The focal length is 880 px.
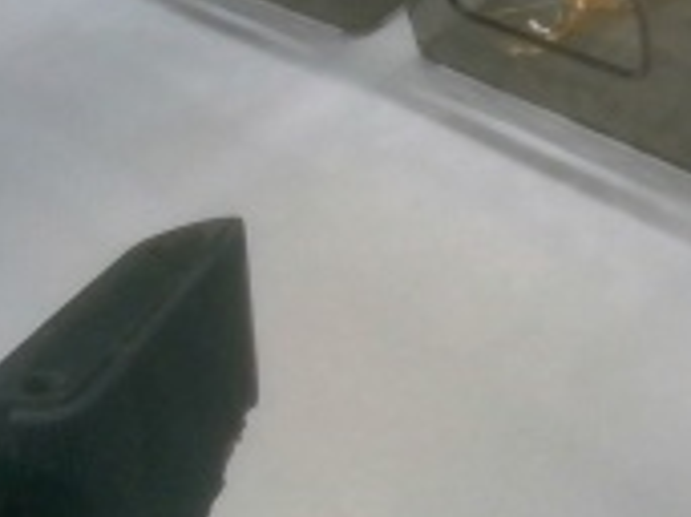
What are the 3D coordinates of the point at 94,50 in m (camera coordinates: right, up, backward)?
(-0.109, 0.094, -0.412)

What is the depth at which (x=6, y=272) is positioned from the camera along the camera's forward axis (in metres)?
0.322

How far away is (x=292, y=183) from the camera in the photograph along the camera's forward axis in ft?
1.019

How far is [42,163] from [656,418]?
25.6cm

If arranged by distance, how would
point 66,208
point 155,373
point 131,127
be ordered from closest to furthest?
1. point 155,373
2. point 66,208
3. point 131,127

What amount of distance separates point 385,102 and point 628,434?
0.540 feet

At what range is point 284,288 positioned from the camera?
0.277 metres

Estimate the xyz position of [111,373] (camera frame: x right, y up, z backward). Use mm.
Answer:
(-17, -9, -72)

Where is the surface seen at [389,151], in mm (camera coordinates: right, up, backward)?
(16, 37, -307)

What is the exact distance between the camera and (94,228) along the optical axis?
32.4 centimetres

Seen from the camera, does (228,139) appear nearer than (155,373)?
No

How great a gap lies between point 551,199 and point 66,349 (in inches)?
8.33

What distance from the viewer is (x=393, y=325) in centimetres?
25.4

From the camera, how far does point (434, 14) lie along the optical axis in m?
0.312

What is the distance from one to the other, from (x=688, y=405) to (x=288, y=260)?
0.132 m

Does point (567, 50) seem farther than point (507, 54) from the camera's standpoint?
No

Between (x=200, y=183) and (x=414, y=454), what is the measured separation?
14.4 cm

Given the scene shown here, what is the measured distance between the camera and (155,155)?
345 mm

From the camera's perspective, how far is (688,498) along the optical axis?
192mm

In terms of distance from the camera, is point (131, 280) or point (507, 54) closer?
point (131, 280)

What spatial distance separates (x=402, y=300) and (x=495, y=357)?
3.6 centimetres

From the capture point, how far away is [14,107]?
39.7 centimetres

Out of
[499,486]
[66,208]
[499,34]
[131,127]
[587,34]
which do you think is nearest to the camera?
[499,486]
